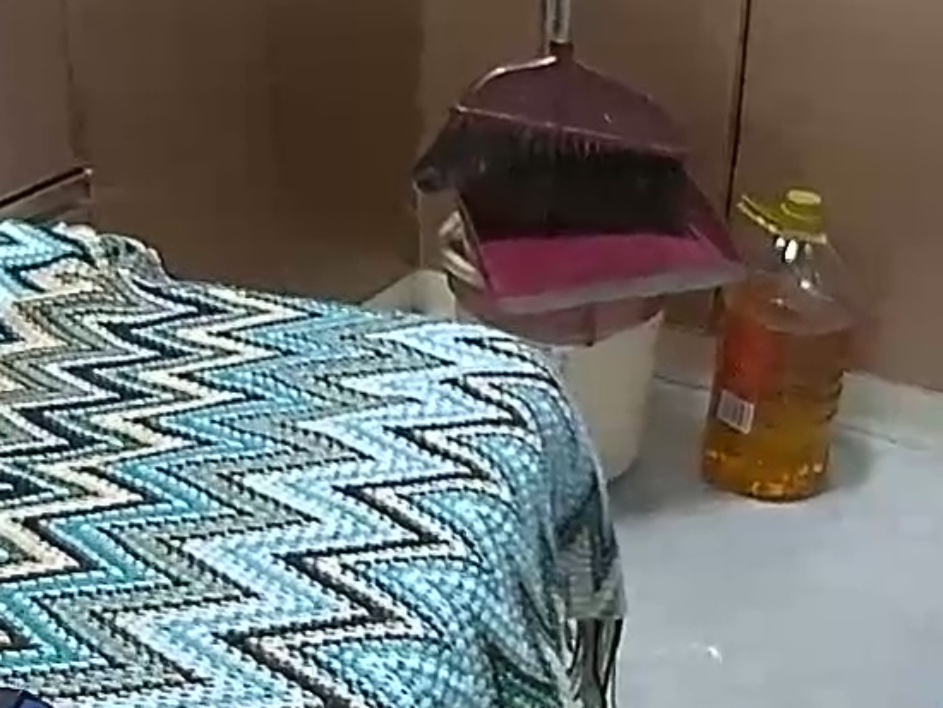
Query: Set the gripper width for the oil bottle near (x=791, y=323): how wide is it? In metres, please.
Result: Roughly 0.150m.
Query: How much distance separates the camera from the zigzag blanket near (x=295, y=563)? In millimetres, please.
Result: 372mm or so.
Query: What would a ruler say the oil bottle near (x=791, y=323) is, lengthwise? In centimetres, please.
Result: 35.9cm.
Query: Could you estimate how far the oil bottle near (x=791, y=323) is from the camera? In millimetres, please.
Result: Close to 1121mm.
